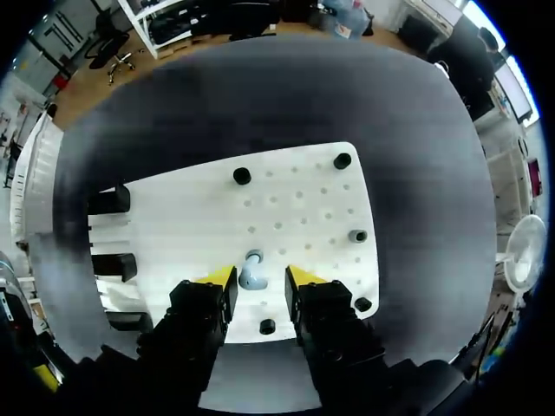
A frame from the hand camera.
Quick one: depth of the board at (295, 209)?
About 5.5 in
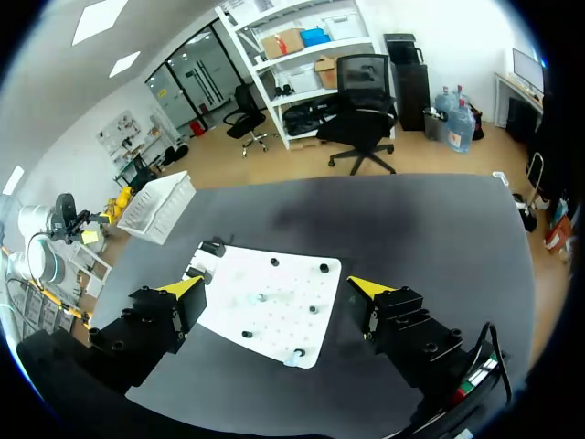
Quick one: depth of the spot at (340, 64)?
About 44.0 in
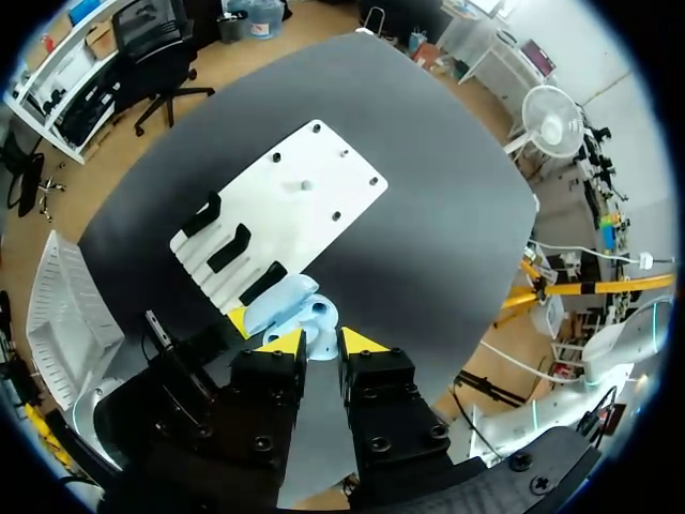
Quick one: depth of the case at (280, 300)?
About 4.7 in
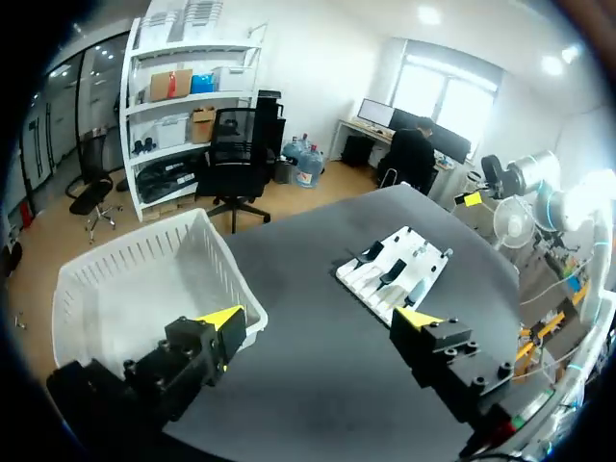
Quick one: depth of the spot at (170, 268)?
About 11.5 in
